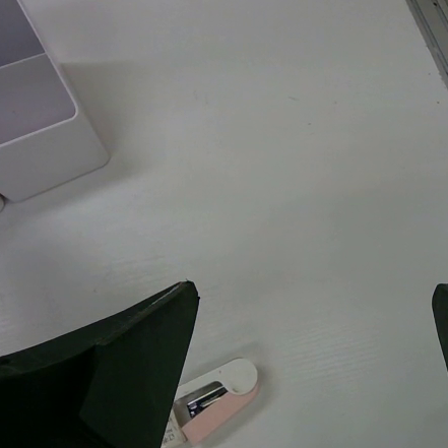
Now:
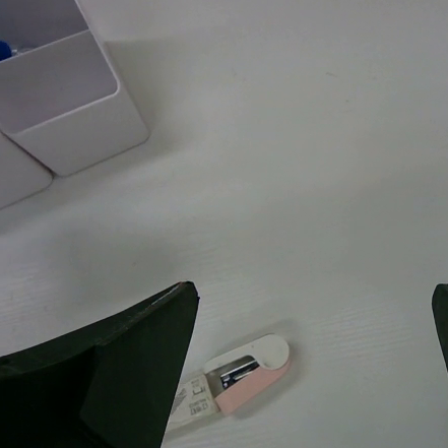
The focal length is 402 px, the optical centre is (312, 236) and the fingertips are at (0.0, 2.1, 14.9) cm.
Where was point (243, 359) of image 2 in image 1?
[211, 385]
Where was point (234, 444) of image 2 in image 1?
out of view
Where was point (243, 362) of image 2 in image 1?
[210, 388]
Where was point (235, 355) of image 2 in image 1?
[202, 381]
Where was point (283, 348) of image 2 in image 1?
[252, 372]
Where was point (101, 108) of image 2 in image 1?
[57, 131]
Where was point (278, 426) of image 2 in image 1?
out of view
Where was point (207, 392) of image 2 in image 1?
[174, 422]
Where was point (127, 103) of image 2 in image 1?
[85, 126]
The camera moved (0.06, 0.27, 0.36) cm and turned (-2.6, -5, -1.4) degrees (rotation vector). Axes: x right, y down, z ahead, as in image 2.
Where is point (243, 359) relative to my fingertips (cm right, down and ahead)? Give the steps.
Match in image 1: (211, 385)
Lens distortion: small
With the camera's turn undone = (211, 385) rotated by (2.6, 5, 1.4) degrees = (246, 360)
Disparity in x = 246 - 243 = 3 px, too small to triangulate
Estimated depth ≈ 29.7 cm
Right of the camera = (x - centre x) · depth / focal length = (243 - 312) · 29.7 / 402 = -5.1 cm
Down from the camera = (y - centre y) · depth / focal length = (359 - 236) · 29.7 / 402 = 9.1 cm
Offset = (right, down, depth) - fingertips = (-5.1, 9.1, 29.7) - (0.0, 2.1, 14.9) = (-5.1, 7.0, 14.8) cm
Would closing now pinch that exact spot? no
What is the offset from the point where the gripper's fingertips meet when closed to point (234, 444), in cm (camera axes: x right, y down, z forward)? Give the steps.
Match in image 1: out of view, so can't triangulate
Estimated depth ≈ 29.5 cm
Right of the camera ≈ -5.8 cm
Down from the camera ≈ 15.5 cm
Offset = (right, down, depth) - fingertips = (-5.8, 15.5, 29.5) - (0.0, 2.1, 14.9) = (-5.8, 13.4, 14.6) cm
Would closing now pinch that exact spot? no
